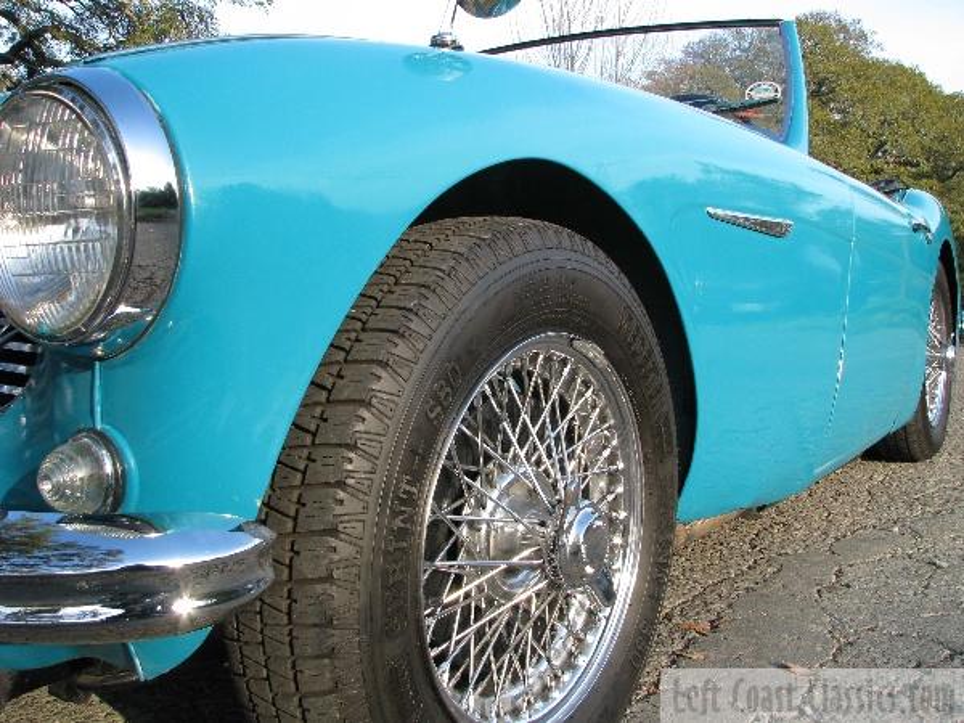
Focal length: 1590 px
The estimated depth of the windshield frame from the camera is 2.72 m.
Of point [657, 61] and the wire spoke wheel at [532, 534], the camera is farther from point [657, 61].
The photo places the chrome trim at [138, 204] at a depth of 1.37 m.
